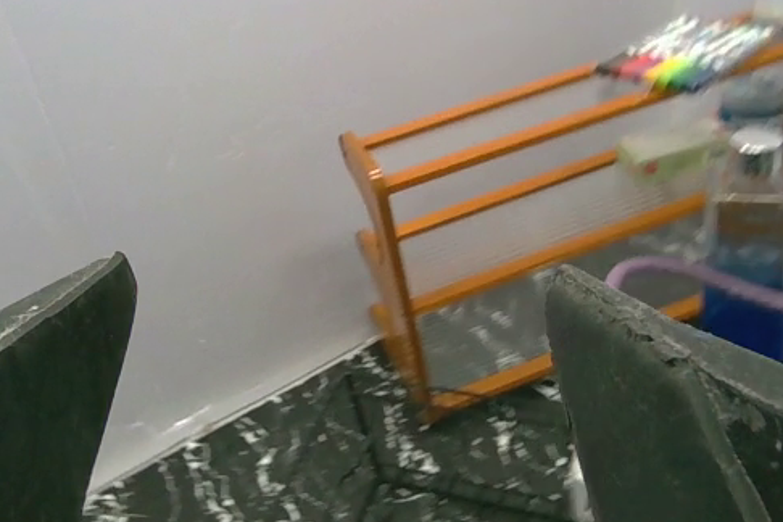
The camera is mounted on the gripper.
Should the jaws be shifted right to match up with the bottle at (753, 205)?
Yep.

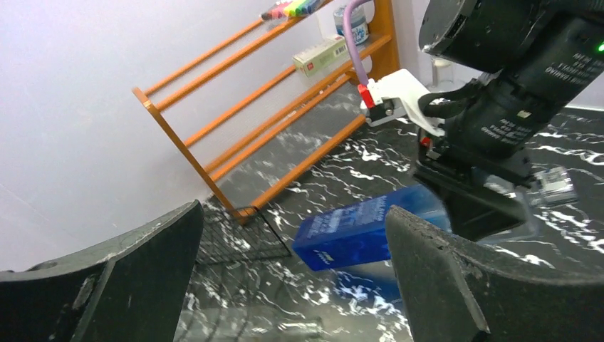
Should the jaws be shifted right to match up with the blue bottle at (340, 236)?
Yep.

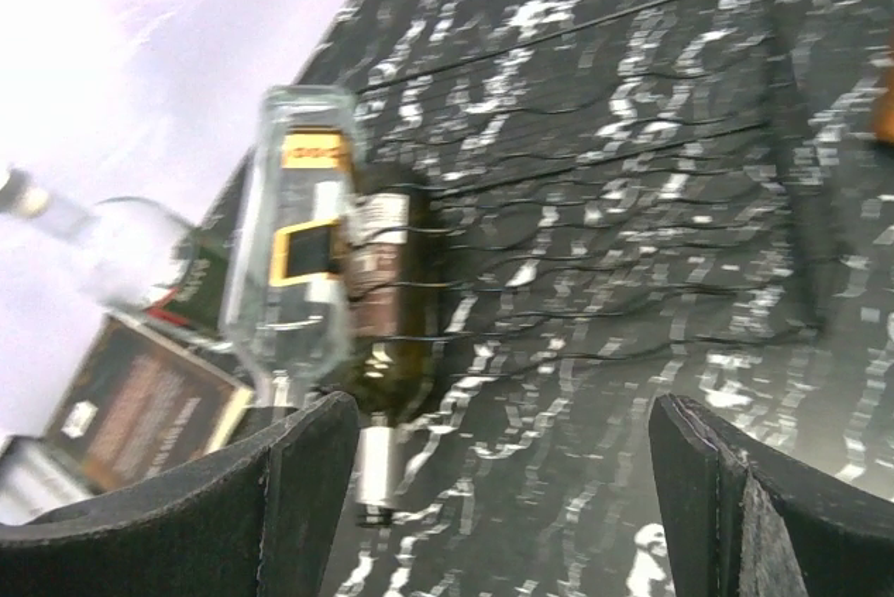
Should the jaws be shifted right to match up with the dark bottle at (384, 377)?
Nope.

